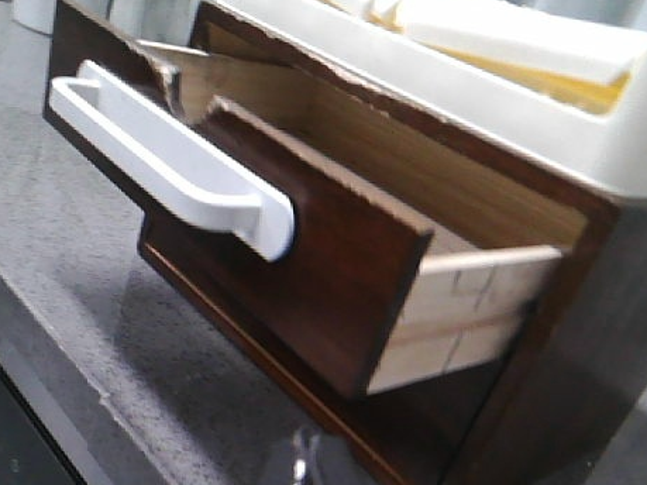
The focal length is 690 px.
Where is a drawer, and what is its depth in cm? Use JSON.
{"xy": [406, 269], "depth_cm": 25.2}
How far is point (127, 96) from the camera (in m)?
0.368
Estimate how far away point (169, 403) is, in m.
0.426
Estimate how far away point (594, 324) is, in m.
0.371
